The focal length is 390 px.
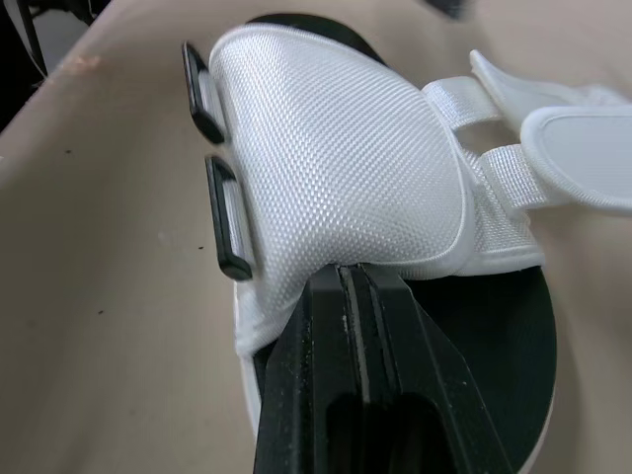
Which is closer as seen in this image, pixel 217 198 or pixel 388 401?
pixel 388 401

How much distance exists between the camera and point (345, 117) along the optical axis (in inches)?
4.45

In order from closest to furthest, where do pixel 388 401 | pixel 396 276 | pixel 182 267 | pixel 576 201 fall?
pixel 388 401, pixel 396 276, pixel 576 201, pixel 182 267

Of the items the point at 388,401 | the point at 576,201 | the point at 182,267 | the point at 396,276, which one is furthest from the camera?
the point at 182,267

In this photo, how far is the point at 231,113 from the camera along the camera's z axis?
0.400ft

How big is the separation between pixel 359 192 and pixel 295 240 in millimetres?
21

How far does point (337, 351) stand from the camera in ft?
0.199

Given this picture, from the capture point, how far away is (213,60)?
0.447 ft

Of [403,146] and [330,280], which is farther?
[403,146]

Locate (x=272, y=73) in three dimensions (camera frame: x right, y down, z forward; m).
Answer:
(-0.014, -0.051, 0.119)

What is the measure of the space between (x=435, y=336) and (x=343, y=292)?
0.019 metres

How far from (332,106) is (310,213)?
0.039 meters

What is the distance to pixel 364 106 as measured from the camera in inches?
4.66

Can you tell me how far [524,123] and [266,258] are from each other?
9.6cm

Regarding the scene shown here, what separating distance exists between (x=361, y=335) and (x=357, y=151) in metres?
0.058

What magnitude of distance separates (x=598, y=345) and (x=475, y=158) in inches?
3.44

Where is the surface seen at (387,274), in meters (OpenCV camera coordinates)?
(0.015, 0.008, 0.081)

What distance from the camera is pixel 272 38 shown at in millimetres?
131

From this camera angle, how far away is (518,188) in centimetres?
12.3

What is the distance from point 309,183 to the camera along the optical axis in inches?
3.89

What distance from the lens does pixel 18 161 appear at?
20.5cm

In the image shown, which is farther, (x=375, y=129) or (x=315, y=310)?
(x=375, y=129)

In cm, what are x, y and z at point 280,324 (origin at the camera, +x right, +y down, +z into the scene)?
(-0.8, 2.0, 9.0)
